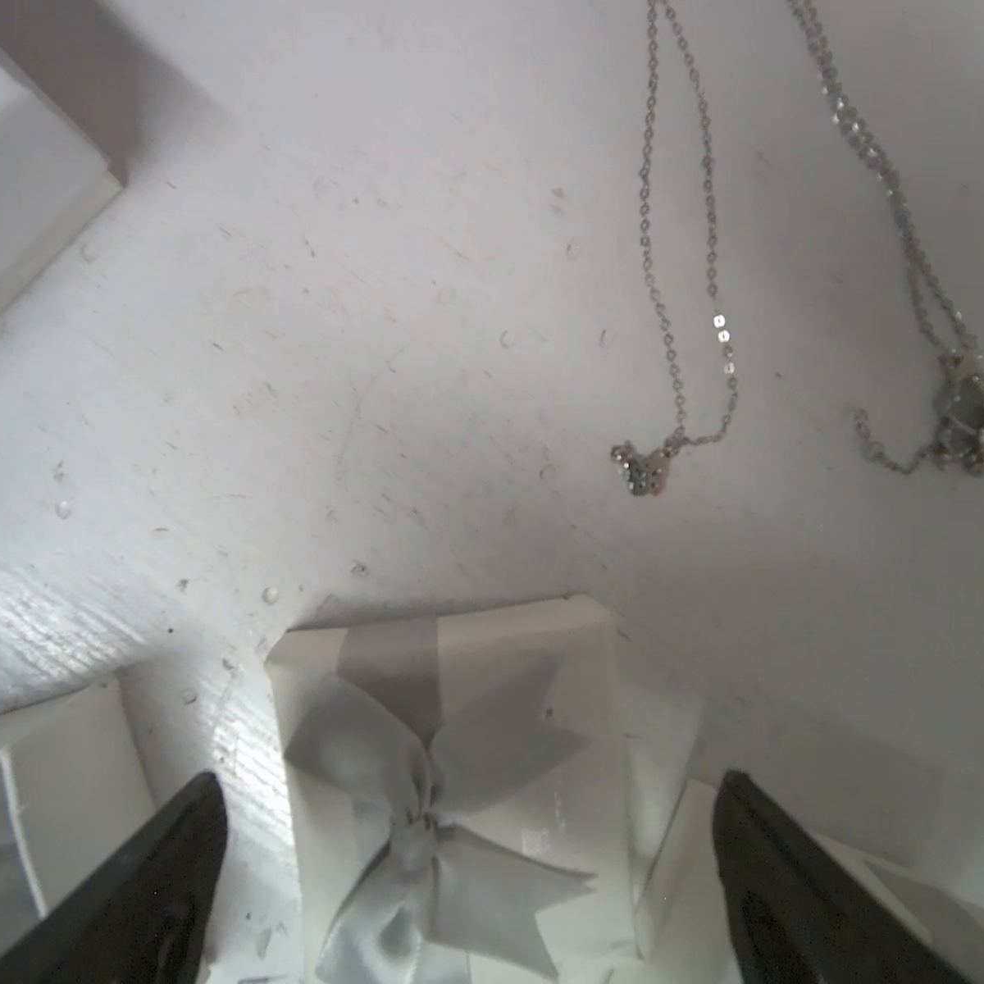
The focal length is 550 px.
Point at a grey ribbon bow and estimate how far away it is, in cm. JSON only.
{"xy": [445, 896], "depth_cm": 11.4}
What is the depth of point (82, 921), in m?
0.064
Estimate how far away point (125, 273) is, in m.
0.126
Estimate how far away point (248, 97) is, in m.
0.127
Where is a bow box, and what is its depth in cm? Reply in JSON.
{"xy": [451, 726], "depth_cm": 11.4}
